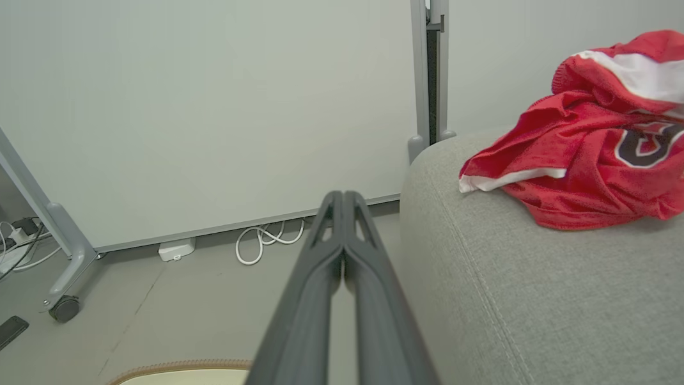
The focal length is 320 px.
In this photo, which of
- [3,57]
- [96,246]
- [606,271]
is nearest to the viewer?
[606,271]

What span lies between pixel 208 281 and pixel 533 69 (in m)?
0.946

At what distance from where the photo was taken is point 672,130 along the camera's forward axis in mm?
221

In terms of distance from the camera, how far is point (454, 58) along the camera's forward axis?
68.1 cm

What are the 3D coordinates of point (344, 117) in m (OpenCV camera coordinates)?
(0.005, -0.176, 0.737)

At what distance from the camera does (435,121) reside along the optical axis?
78.0cm

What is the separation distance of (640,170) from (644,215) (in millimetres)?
39

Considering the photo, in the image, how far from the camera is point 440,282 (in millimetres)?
326

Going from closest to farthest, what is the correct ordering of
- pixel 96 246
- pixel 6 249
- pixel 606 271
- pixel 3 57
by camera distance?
1. pixel 606 271
2. pixel 3 57
3. pixel 96 246
4. pixel 6 249

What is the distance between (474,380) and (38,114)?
3.160 feet

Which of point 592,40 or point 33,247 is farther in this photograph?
point 33,247

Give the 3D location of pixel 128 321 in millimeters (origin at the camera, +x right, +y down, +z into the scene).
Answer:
(-512, 309, 747)

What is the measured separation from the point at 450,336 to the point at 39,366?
35.76 inches

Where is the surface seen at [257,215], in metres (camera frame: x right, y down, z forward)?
(-0.232, 0.062, 0.867)

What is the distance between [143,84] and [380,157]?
1.842 feet

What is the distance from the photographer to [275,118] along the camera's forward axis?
28.66 inches

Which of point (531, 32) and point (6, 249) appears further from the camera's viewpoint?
point (6, 249)

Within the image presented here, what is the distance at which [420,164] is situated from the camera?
1.593 ft

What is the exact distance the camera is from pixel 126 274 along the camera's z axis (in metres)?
0.894

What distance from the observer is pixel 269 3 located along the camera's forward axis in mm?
604

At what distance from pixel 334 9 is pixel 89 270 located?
40.04 inches

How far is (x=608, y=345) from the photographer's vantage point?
0.192 m

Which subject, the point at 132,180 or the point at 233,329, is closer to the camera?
the point at 233,329
